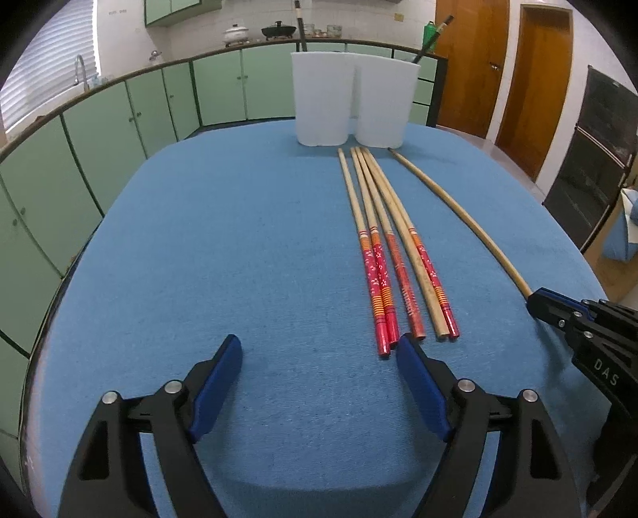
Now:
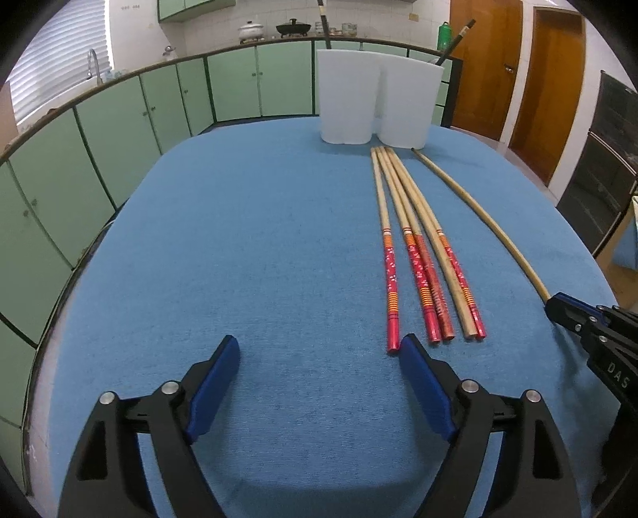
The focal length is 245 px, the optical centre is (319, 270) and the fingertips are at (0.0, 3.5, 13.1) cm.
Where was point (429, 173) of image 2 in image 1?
[406, 172]
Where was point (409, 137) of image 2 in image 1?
[385, 137]
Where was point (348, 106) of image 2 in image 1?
[322, 108]
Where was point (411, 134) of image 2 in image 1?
[387, 133]
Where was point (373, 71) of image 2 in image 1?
[348, 71]
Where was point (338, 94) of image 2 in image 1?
[312, 96]
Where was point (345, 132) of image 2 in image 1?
[321, 133]
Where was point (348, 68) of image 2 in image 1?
[322, 69]
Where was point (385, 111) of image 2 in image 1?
[360, 112]
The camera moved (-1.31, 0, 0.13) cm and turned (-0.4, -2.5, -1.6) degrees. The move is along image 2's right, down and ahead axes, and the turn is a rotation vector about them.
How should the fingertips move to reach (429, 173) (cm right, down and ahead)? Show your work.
In image 1: (406, 172)
Lens distortion: too large to triangulate
Estimated depth ≈ 23.2 cm
Right of the camera ≈ 12.0 cm
Down from the camera ≈ -10.6 cm
From the fingertips = (right, down, depth) − fingertips = (12.0, -10.6, 23.2) − (0.0, 3.5, 13.1) = (12.0, -14.1, 10.1) cm
Between the fingers? no
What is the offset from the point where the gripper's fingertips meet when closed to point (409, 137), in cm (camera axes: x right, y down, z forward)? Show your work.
In image 1: (385, 137)
Lens distortion: too large to triangulate
Estimated depth ≈ 26.1 cm
Right of the camera ≈ 11.4 cm
Down from the camera ≈ -16.8 cm
From the fingertips = (right, down, depth) − fingertips = (11.4, -16.8, 26.1) − (0.0, 3.5, 13.1) = (11.4, -20.3, 13.0) cm
Between the fingers? no
